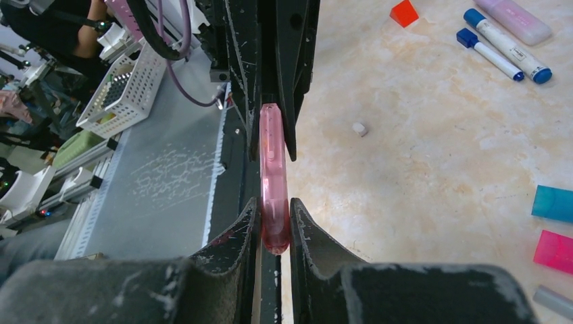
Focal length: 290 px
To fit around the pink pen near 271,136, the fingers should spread 0.012 meters.
